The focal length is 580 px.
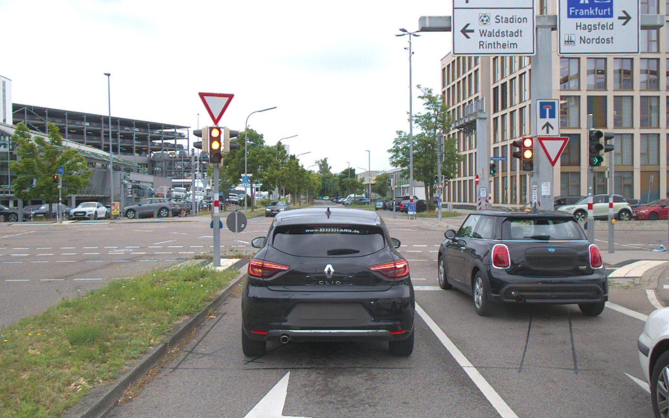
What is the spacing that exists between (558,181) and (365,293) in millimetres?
55635

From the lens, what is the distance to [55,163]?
42.8m

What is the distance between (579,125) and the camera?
56719 mm

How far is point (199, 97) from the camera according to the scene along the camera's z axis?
13131 mm

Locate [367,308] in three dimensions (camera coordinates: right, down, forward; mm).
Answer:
(295, 850, 5258)

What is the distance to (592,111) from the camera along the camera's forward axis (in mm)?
56793

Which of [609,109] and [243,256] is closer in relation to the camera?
[243,256]

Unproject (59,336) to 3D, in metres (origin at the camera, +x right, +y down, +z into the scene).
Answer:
(-2.74, 1.21, 5.85)

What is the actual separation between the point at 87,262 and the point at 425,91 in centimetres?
4592

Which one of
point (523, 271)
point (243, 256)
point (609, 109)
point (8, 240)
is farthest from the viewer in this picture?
point (609, 109)

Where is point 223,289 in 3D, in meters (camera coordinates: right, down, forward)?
(-1.79, 1.23, 9.43)

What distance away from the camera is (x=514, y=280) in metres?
7.69

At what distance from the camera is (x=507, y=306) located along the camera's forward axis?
28.4ft

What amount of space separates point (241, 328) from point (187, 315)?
697 mm

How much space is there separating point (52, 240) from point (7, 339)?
1925 cm

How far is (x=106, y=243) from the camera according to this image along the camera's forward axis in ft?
70.7

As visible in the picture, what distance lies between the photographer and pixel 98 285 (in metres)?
10.8

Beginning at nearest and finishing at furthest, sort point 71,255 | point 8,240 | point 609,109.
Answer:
point 71,255
point 8,240
point 609,109

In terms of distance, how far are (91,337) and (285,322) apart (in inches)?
78.0

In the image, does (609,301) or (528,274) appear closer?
(528,274)

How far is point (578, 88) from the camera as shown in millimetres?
56620

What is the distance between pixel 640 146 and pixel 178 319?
60.2 metres

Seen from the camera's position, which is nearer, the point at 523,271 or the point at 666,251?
the point at 523,271
